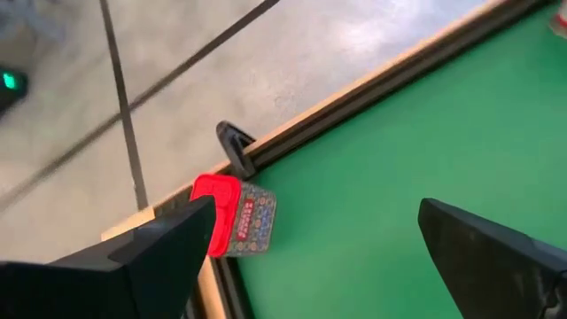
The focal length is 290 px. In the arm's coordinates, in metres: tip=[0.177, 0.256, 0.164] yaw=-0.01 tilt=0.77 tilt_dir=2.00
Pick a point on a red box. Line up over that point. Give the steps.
Red box: at (235, 227)
Going straight down, the gripper lands at: (370, 240)
Offset right in the picture ≈ -0.098 m
Offset up in the picture ≈ 0.009 m
Picture right, in the arm's axes = (cos(yaw), sin(yaw)) = (cos(-0.01), sin(-0.01)) = (1.000, -0.010)
Picture up, in the arm's axes = (-sin(yaw), cos(yaw)) = (0.010, 1.000)
Move = offset right * picture right + offset up * picture up = -0.098 * (1.000, -0.010) + 0.009 * (0.010, 1.000) = (-0.098, 0.010) m
New position = tip + move = (0.177, 0.256) + (-0.098, 0.010) = (0.079, 0.266) m
Distance to move = sqrt((-0.098)^2 + 0.010^2) = 0.099 m
Lined up to begin with (within 0.02 m)? 0.099 >= 0.02, so no
